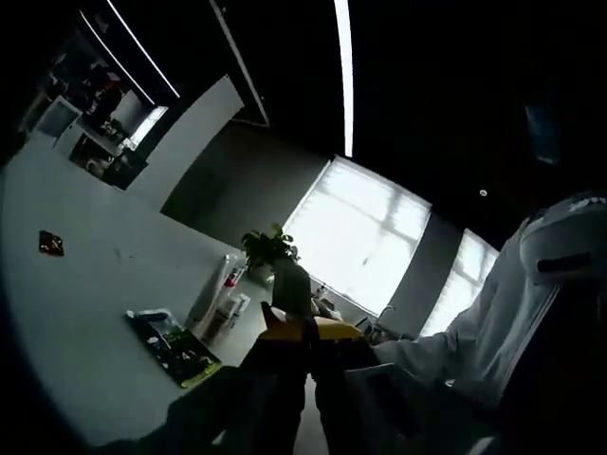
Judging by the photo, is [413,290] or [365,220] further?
[365,220]

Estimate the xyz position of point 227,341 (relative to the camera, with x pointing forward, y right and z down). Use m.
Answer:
(0.366, -0.177, 0.251)

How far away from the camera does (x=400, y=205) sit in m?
2.755

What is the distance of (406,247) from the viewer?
2558 millimetres

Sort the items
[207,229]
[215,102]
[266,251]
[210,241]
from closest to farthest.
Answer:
[266,251]
[210,241]
[215,102]
[207,229]

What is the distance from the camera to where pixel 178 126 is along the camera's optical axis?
2.042m

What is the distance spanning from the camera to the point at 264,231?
9.195 ft

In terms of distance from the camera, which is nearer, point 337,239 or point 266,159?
point 337,239

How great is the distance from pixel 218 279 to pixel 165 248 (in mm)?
434

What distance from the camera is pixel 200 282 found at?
0.564 metres

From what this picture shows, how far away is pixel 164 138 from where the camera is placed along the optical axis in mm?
1952

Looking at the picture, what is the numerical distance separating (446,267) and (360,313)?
1.406m

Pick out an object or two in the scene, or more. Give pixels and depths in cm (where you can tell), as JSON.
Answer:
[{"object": "thin light strip", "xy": [343, 71], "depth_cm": 138.0}, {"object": "leafy potted plant", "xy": [268, 246], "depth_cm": 114.6}, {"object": "small dark red square", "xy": [51, 244]}]

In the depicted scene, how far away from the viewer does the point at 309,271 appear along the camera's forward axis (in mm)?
2652

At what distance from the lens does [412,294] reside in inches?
91.46

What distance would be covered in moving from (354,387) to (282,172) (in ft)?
10.431

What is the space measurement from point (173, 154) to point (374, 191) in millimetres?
2990

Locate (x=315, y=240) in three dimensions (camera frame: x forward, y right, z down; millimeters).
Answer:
(2758, 111, 167)
